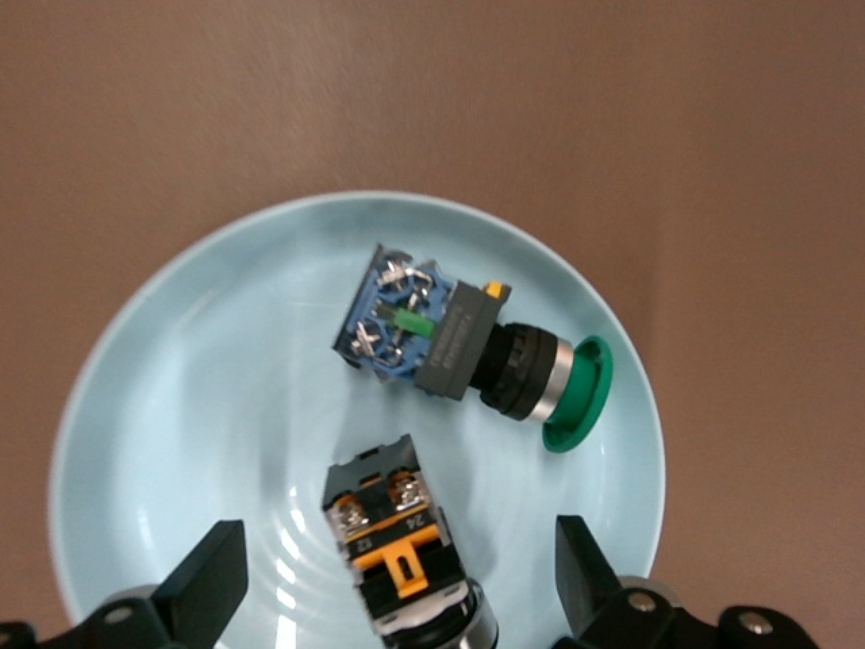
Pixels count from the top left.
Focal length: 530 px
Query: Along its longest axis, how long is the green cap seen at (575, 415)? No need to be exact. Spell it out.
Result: four centimetres
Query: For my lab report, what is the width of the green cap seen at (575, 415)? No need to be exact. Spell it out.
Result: one centimetre
